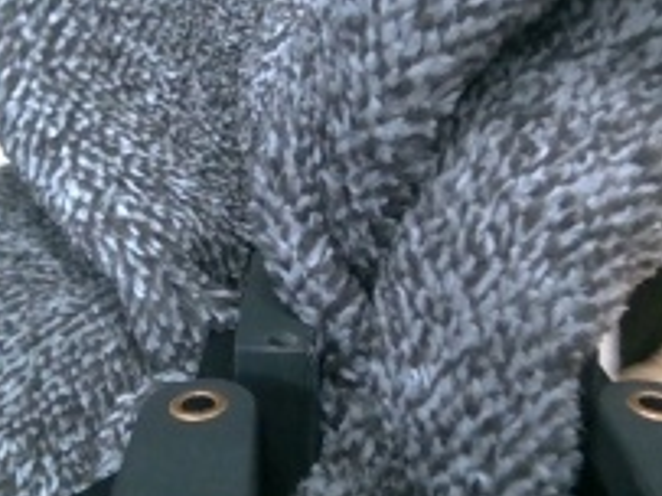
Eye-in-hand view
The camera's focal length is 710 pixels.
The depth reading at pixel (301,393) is 8 centimeters.
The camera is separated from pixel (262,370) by 8 centimeters.
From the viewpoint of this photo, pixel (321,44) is 8 centimeters away.
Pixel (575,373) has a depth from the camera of 7 centimeters.
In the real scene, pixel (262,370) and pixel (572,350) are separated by 3 centimeters, point to point.
